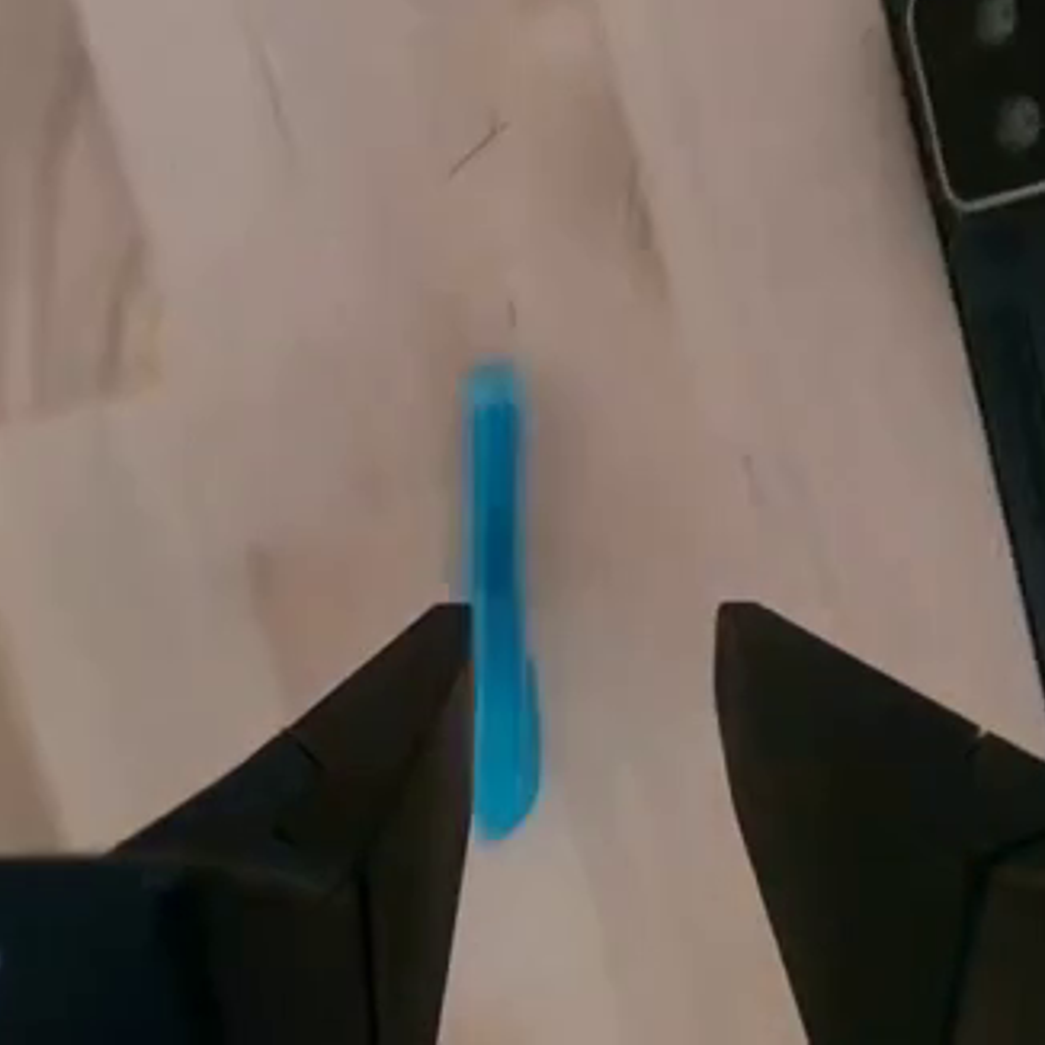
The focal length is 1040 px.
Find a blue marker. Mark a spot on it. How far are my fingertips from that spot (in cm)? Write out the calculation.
Where the fingertips would meet: pixel (604, 659), depth ~ 11.0 cm
Blue marker: pixel (498, 604), depth ~ 19.6 cm
Ahead = object depth - fingertip depth = 19.6 - 11.0 = 8.6 cm
Right of the fingertips ~ -1.2 cm
Down from the fingertips ~ 0.5 cm
Distance = sqrt(ahead**2 + right**2 + down**2) = sqrt(8.6**2 + (-1.2)**2 + 0.5**2) = 8.7 cm
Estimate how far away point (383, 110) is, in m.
0.191
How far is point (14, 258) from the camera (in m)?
0.184
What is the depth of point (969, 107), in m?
0.184
